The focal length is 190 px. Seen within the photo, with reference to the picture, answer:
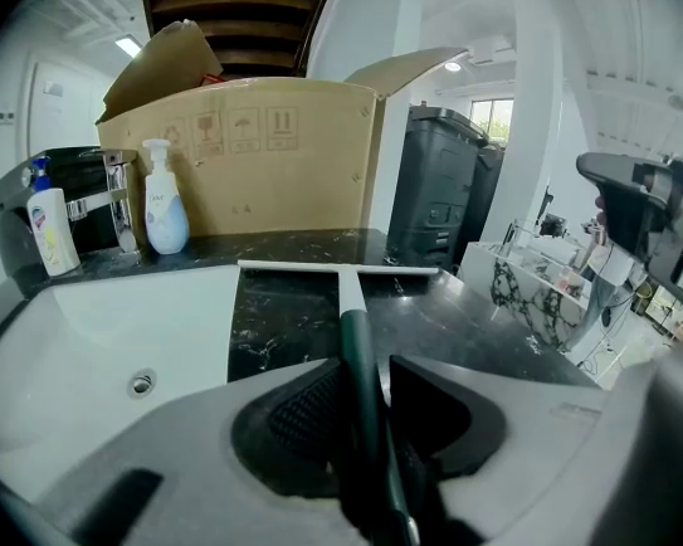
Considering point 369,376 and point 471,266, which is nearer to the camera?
point 369,376

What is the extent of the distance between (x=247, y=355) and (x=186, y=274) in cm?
16.6

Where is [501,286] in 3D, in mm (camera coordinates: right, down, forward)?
(531, 48, 511)

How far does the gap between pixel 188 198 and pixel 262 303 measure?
0.868 feet

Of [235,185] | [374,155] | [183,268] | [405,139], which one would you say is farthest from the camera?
[405,139]

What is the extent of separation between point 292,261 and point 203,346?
15.9 centimetres

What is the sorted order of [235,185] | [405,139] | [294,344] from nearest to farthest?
[294,344], [235,185], [405,139]

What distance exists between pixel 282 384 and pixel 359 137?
0.369m

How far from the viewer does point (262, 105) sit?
21.9 cm

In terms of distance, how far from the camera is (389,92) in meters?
0.256

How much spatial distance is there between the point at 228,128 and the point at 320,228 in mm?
247

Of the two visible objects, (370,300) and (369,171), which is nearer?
(370,300)

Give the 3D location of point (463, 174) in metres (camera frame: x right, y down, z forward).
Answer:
(0.634, -0.522, 0.810)

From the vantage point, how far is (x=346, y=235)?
1.241ft

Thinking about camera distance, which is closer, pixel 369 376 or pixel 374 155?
pixel 369 376

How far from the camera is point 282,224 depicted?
364mm

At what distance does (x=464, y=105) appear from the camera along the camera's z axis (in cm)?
334.4

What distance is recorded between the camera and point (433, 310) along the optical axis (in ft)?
0.585

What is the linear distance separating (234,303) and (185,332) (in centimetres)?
5.2

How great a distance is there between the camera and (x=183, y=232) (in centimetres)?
24.8

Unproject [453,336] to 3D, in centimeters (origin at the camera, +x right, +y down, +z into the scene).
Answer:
(10.0, 5.8, 15.0)

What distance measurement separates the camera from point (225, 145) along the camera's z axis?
242 millimetres

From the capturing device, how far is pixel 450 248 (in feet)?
3.382
